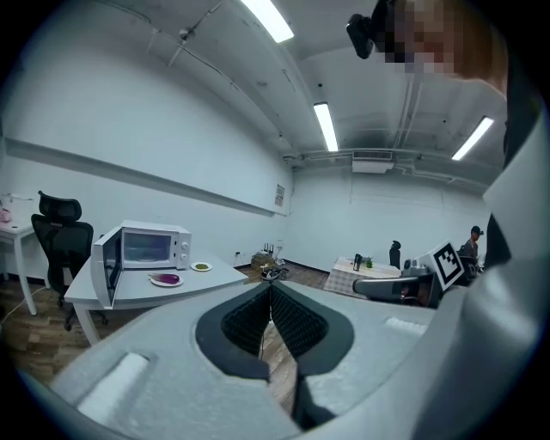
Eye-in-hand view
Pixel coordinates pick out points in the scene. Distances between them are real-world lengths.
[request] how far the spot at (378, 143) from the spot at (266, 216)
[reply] Just about 128.8 inches.
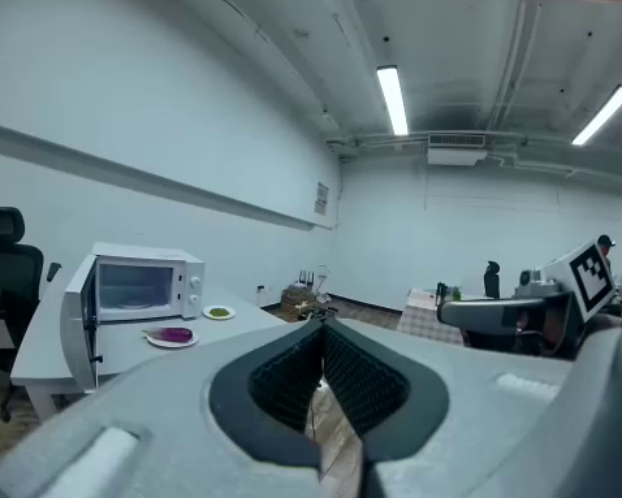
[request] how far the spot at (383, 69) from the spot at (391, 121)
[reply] Just about 36.0 inches.
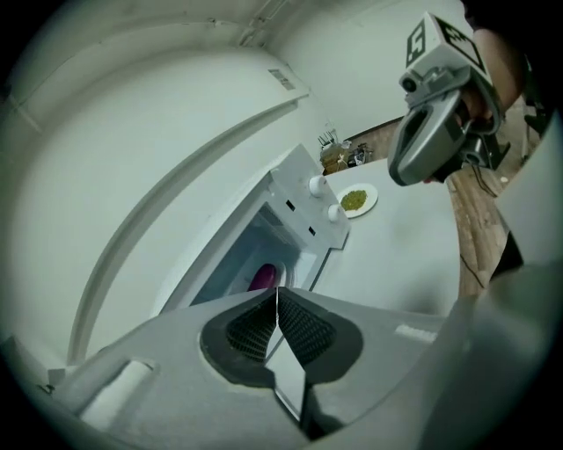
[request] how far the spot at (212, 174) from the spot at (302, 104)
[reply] Just about 94.4 inches.
